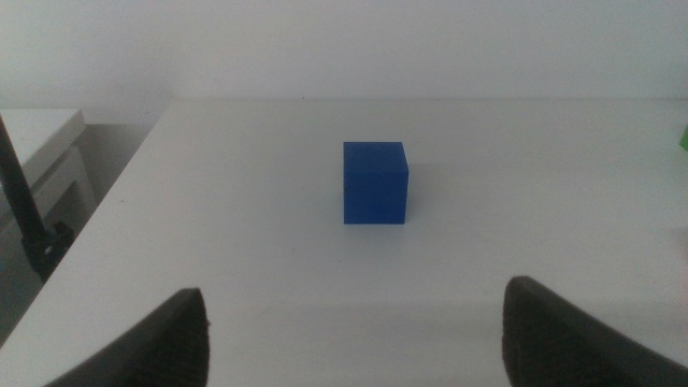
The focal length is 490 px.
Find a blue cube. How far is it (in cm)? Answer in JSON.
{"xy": [376, 183], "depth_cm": 37.2}
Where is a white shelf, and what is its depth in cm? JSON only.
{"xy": [37, 140], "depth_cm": 52.1}
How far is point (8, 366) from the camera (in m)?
0.280
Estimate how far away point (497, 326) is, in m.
0.309
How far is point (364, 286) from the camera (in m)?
0.340
